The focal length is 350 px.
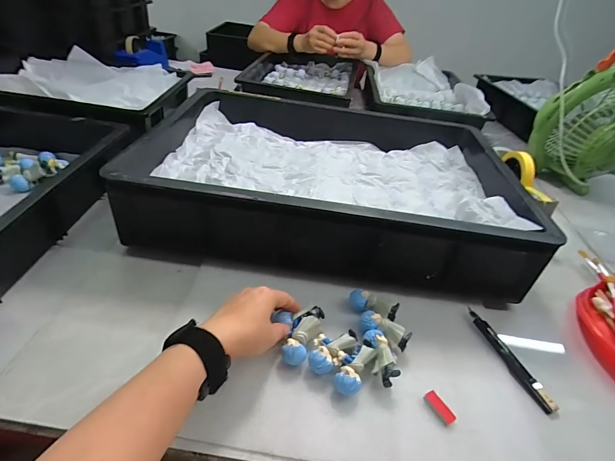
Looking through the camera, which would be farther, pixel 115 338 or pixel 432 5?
pixel 432 5

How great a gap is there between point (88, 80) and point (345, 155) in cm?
72.0

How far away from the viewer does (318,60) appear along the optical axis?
1.213m

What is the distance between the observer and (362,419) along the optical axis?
0.355 m

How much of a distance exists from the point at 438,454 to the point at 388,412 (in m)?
0.057

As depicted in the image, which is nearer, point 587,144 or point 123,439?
point 123,439

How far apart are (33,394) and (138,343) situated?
0.331 feet

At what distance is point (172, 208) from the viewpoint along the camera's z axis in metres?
0.448

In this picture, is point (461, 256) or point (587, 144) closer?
point (461, 256)

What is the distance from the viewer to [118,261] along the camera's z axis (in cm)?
49.0

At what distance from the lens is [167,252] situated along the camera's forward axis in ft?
1.609

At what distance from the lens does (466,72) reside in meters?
1.387

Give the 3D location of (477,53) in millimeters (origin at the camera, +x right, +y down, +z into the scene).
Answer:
(645, -672, 1326)

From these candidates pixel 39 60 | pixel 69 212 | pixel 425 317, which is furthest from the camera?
pixel 39 60

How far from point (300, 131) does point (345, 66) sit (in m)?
0.585

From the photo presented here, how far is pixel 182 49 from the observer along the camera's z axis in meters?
2.300

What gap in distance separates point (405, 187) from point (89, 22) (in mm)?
921

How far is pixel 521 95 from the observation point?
1.205 metres

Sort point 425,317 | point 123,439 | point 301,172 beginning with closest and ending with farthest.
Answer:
point 123,439 < point 425,317 < point 301,172

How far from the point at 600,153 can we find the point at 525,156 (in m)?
0.244

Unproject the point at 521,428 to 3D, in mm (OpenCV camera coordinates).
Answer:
(225, 207, 366)

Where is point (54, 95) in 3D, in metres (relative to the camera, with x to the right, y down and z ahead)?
(-0.505, -0.269, 0.697)

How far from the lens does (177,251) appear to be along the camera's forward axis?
1.600 feet
